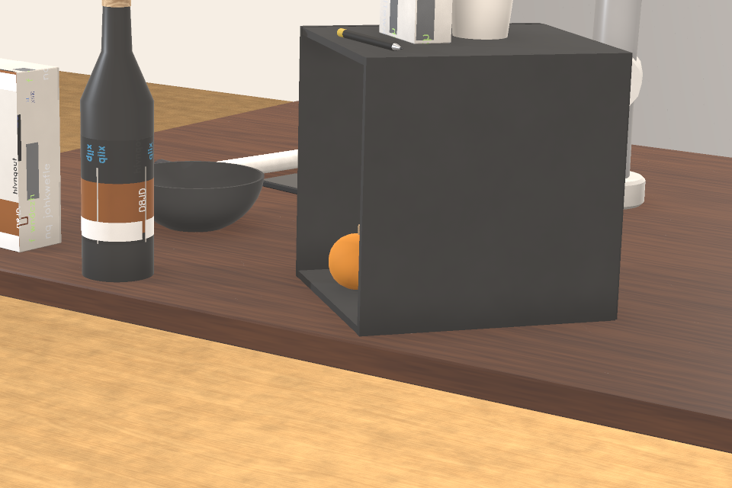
(1) Which sits closer to the camera, the bowl at (203, 202) or the pen at (368, 40), in this frame?
Solution: the pen
(2) Which sits closer to the camera, the bottle at (117, 158) or the point at (72, 314), in this frame?
Solution: the bottle at (117, 158)
(3) Measure how far the point at (374, 252) and the pen at (368, 40) are from each other.
Solution: approx. 0.21 m
(4) closest to cam between the point at (642, 361) and the point at (43, 168)?
Solution: the point at (642, 361)
(5) How far is the point at (72, 260) from where the picture was taken?
Solution: approx. 2.06 m
(6) Give me the range from the camera to the point at (374, 252).
Solution: approx. 1.79 m
